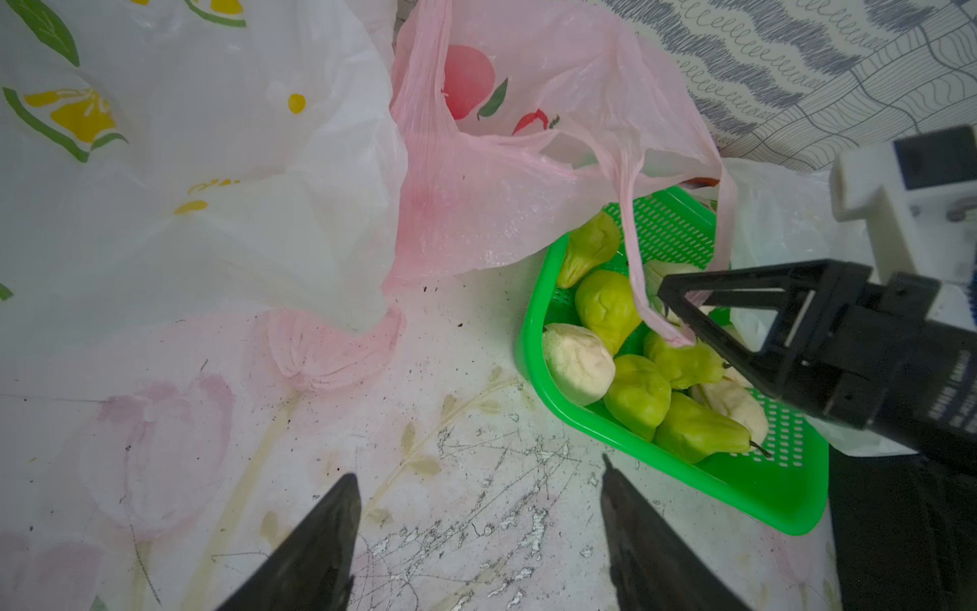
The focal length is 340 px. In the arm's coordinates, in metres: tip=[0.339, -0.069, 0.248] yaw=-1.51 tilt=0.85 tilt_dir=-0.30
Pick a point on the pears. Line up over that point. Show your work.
Pears: at (607, 309)
Where the gripper would land: (383, 440)
Gap right in the picture ≈ 0.201 m
Gap up in the picture ≈ 0.114 m
Picture right, in the arm's axes = (cos(yaw), sin(yaw)) = (cos(-1.51), sin(-1.51)) = (0.061, -0.998)
Picture up, in the arm's axes = (-sin(yaw), cos(yaw)) = (0.998, 0.061)
Move = gap right × picture right + gap up × picture up = 0.201 × (0.061, -0.998) + 0.114 × (0.998, 0.061) = (0.126, -0.194) m
Goal = tip + move = (0.339, -0.069) + (0.126, -0.194) = (0.465, -0.263) m
Distance to move = √(0.126² + (-0.194)²) = 0.231 m
Lined up already (within 0.02 m)? 0.231 ≥ 0.02, so no
